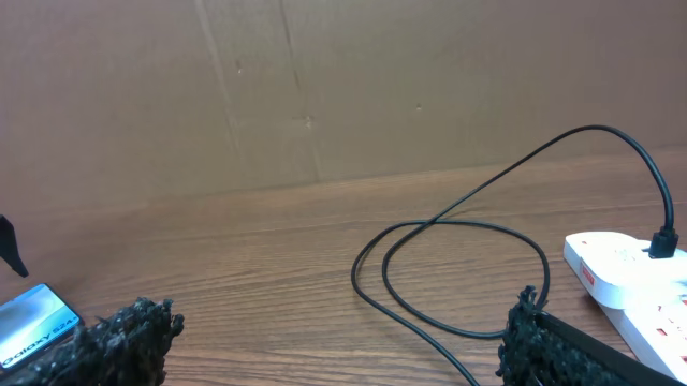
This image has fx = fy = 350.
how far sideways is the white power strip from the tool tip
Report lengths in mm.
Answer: 214 mm to the right.
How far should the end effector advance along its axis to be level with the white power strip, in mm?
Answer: Approximately 130 mm.
